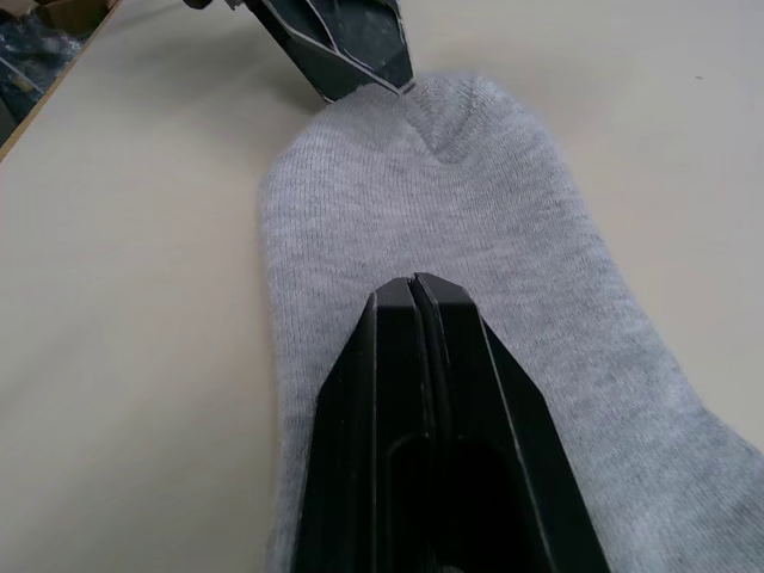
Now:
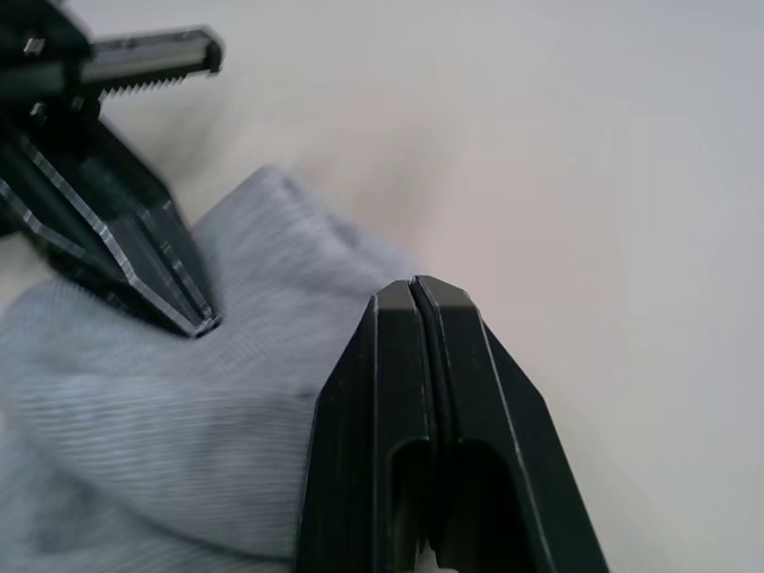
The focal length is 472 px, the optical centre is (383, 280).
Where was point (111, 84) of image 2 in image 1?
moved
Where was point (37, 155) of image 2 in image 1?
moved
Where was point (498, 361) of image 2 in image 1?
on the gripper
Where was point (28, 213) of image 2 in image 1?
moved
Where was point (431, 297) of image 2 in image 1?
on the gripper
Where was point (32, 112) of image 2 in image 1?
moved
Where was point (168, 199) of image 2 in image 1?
moved
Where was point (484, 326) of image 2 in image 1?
on the gripper
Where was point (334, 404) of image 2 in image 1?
on the gripper
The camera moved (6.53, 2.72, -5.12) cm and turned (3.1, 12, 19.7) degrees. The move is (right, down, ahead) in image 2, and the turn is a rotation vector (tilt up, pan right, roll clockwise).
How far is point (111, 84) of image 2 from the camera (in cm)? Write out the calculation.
In image 1: it moved, so can't triangulate
Depth by eye ≈ 12.9 cm
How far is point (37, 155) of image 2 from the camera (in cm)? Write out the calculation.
In image 1: it moved, so can't triangulate
Depth by eye ≈ 11.9 cm
